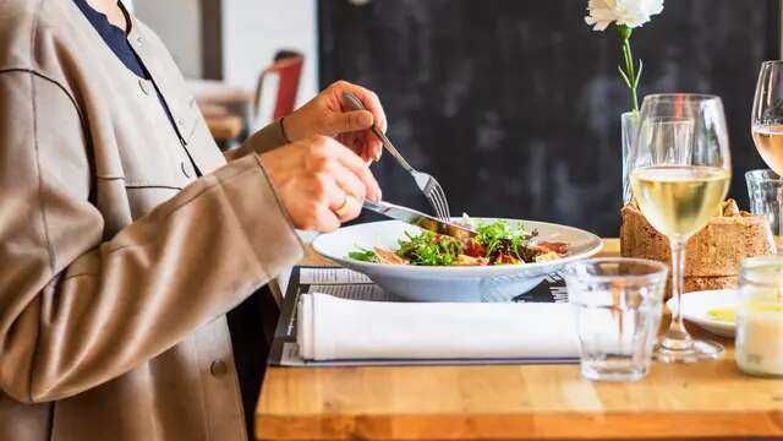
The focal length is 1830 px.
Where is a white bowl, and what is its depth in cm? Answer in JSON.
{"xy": [453, 275], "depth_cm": 156.4}
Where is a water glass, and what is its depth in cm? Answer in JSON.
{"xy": [617, 315], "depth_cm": 140.5}
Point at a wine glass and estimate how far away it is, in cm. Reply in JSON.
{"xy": [680, 191], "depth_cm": 144.8}
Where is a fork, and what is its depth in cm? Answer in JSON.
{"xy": [417, 175], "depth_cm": 179.1}
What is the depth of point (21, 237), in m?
1.461
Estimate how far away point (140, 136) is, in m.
1.614
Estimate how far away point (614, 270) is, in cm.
143.6
